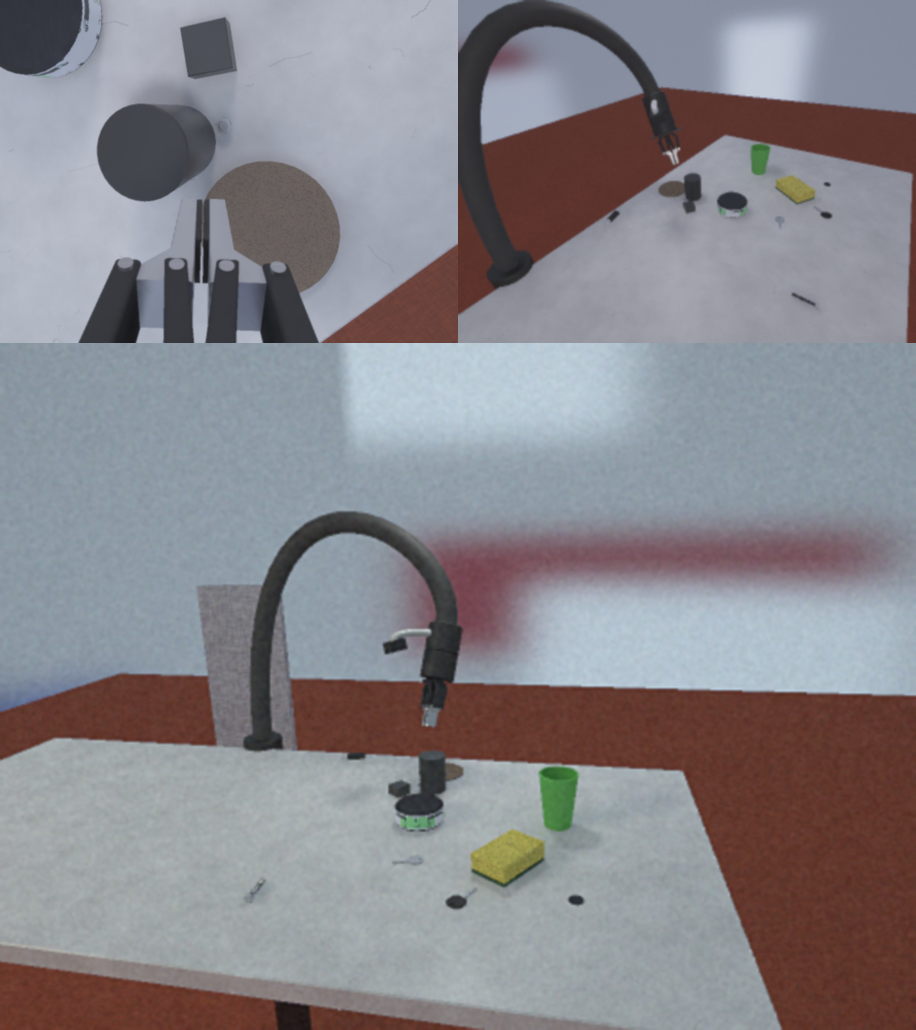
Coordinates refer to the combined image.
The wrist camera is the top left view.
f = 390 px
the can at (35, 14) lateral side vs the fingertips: Left
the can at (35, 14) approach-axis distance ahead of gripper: 13.7 centimetres
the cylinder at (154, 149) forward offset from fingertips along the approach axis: 5.5 centimetres
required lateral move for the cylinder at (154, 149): Left
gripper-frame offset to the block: Right: 0.2 centimetres / up: 4.1 centimetres / forward: 11.9 centimetres
